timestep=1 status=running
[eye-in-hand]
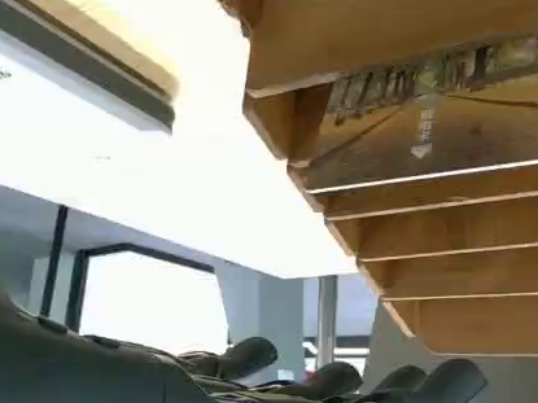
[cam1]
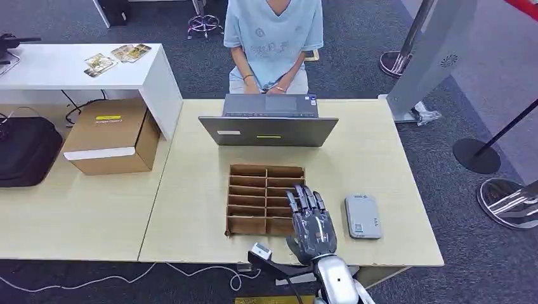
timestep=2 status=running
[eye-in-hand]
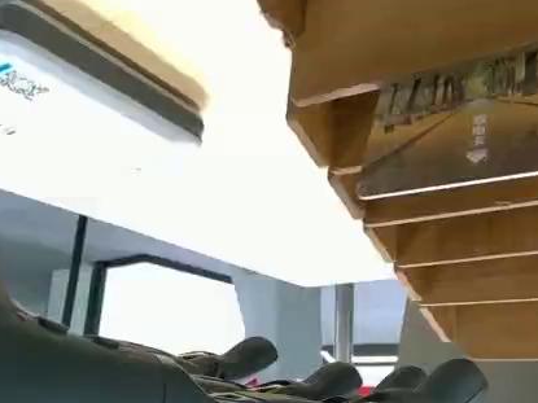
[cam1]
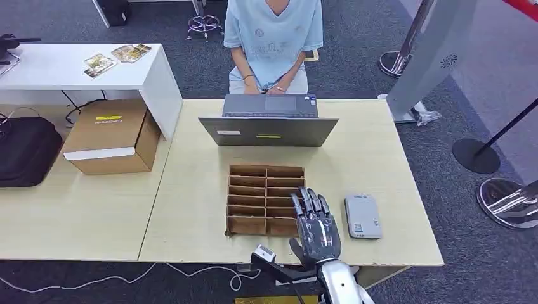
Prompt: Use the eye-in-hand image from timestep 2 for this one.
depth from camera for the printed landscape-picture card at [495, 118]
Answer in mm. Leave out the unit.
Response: 110

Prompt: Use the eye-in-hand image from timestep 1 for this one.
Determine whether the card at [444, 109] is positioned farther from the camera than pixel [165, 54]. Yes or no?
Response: No.

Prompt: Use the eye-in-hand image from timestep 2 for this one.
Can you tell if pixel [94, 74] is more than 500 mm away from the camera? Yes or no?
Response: No.

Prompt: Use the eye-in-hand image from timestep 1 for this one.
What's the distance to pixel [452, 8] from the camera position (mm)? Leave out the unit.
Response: 122

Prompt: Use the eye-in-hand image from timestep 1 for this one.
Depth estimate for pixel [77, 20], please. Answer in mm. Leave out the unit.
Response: 259

